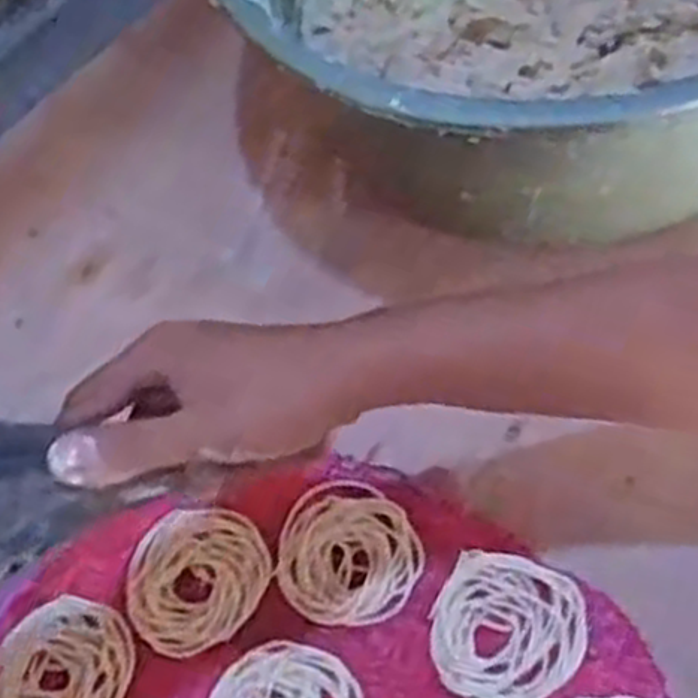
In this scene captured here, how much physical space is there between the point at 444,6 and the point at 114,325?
304 mm

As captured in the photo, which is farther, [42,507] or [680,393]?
[680,393]

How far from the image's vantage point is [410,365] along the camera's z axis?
0.458m

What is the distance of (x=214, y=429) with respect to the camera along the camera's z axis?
431 millimetres

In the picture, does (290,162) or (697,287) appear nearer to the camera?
(697,287)

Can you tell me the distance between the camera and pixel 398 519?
59.0 cm

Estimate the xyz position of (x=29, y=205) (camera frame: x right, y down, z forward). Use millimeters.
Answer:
(-206, -94, 739)

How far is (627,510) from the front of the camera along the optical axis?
0.581m

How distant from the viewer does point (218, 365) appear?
0.443 meters

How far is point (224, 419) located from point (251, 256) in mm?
300

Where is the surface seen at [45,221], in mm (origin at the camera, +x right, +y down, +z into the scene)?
(-194, -83, 735)

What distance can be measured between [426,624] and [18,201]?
385mm

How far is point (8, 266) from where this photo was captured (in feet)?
2.400

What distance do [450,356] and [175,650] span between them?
0.217 meters

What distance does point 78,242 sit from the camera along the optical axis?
72.3cm

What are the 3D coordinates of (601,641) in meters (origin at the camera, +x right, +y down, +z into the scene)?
(0.120, 0.138, 0.541)

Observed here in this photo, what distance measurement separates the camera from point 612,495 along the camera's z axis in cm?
58.5

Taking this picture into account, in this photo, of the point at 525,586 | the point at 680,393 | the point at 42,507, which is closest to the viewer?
the point at 42,507

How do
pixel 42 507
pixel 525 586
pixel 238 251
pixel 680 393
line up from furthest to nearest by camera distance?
pixel 238 251
pixel 525 586
pixel 680 393
pixel 42 507

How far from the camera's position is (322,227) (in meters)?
0.701

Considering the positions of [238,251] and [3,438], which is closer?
[3,438]

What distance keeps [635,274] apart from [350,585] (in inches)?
8.46

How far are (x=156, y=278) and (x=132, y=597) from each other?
0.211 meters
